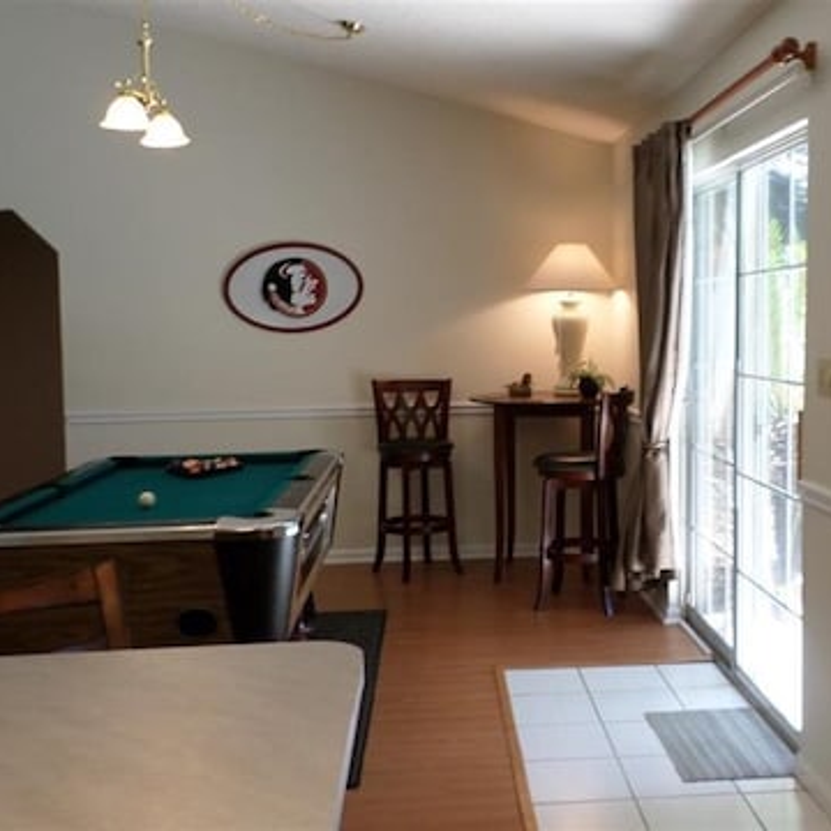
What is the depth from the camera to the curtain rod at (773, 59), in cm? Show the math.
Edge pixels: (686, 118), (818, 62)
Real span across the view ~ 41.8 cm
Apparent span = sqrt((818 - 686)**2 + (118 - 62)**2) = 143 px
Focal length ~ 1060 px
Distance = focal length * real span / apparent span = 1060 * 41.8 / 143 = 309.8 cm
